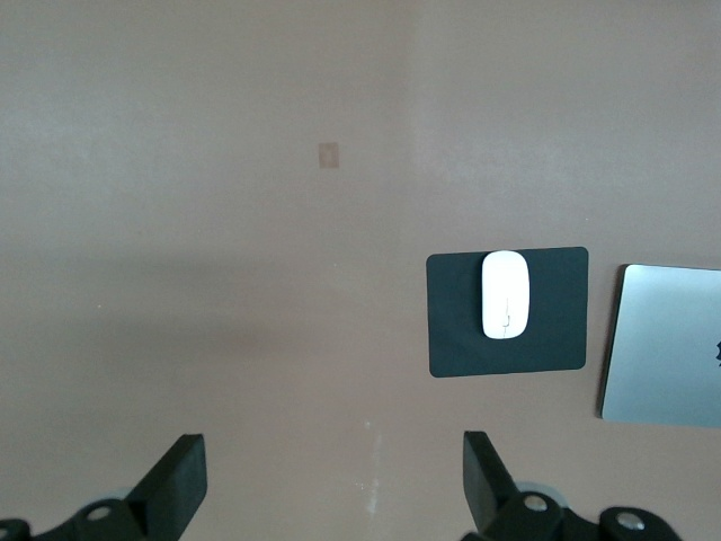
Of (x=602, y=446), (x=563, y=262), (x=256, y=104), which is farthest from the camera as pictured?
(x=602, y=446)

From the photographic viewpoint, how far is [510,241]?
551 millimetres

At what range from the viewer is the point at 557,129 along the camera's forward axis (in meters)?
0.531

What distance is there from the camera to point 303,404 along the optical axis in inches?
22.73

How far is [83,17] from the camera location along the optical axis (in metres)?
0.500

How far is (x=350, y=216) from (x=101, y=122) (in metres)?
0.319

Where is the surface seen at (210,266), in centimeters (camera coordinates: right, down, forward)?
(-19.3, -1.1, 54.7)

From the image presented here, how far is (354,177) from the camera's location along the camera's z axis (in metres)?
0.535

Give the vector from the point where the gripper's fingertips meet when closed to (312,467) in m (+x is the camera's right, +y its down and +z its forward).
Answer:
(-0.060, 0.199, 0.427)

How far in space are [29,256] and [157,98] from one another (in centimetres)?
25.4

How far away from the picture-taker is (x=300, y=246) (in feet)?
1.790

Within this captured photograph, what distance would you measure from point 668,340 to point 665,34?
37.9 centimetres

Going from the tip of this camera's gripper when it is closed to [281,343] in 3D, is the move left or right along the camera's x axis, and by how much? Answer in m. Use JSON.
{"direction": "left", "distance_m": 0.097}

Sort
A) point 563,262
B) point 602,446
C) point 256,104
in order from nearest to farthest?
point 256,104 → point 563,262 → point 602,446

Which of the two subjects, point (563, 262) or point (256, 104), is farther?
point (563, 262)

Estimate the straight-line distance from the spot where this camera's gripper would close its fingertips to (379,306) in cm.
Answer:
39.7

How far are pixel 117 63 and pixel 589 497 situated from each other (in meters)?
0.831

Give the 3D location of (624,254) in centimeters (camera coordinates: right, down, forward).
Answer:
(33.4, -2.7, 55.5)

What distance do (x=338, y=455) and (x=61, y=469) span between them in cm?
37.4

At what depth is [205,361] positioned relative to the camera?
1.856 feet

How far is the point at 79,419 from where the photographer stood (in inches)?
22.60

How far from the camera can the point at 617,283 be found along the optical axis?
561 millimetres

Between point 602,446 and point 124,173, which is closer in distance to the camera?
point 124,173

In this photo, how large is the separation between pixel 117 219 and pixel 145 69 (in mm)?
182

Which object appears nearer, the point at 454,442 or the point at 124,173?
the point at 124,173

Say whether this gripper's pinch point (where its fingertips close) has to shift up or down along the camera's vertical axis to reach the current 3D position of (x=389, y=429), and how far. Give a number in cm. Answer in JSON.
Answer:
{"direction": "down", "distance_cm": 14.5}

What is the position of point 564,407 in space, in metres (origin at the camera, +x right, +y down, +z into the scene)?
(0.271, 0.178, 0.585)
